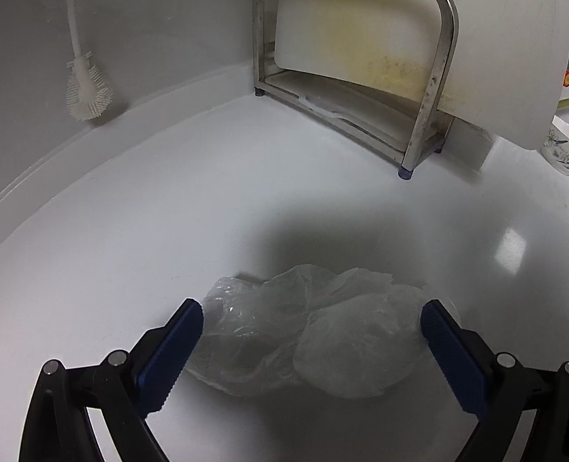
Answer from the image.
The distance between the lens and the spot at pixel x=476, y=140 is 20.9 cm.
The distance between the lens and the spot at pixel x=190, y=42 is 22.3 cm.
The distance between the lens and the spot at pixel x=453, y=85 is 14.2 cm.
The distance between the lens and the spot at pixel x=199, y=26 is 21.5 cm.
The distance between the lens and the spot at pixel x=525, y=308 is 13.5 cm.
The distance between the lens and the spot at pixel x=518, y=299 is 14.0 cm.
